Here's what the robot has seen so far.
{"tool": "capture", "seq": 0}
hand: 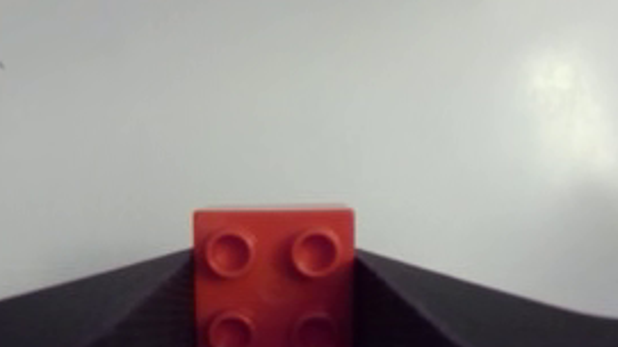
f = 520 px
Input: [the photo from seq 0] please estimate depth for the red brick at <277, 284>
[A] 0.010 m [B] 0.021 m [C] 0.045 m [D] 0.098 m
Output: [D] 0.098 m
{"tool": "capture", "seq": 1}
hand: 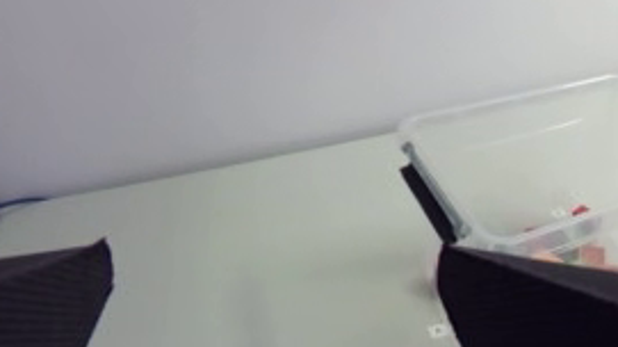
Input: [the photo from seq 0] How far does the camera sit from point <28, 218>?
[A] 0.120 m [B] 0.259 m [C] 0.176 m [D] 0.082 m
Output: [C] 0.176 m
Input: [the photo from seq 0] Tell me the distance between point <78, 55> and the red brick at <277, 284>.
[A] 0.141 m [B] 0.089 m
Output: [A] 0.141 m
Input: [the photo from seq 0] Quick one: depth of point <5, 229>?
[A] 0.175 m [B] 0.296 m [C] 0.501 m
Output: [A] 0.175 m
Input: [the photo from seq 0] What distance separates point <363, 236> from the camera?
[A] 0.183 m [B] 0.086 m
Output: [A] 0.183 m
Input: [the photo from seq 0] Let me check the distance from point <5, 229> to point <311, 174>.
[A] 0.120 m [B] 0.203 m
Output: [A] 0.120 m
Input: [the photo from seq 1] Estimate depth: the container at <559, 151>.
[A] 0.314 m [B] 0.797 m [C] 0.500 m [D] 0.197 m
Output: [C] 0.500 m
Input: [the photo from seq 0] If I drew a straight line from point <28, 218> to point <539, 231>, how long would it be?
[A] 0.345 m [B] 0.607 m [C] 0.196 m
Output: [C] 0.196 m
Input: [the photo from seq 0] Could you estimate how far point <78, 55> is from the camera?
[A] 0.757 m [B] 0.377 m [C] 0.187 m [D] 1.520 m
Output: [C] 0.187 m
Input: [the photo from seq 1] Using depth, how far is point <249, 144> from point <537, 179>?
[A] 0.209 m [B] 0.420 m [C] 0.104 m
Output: [B] 0.420 m
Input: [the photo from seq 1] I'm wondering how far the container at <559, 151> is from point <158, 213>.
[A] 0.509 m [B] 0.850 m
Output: [A] 0.509 m
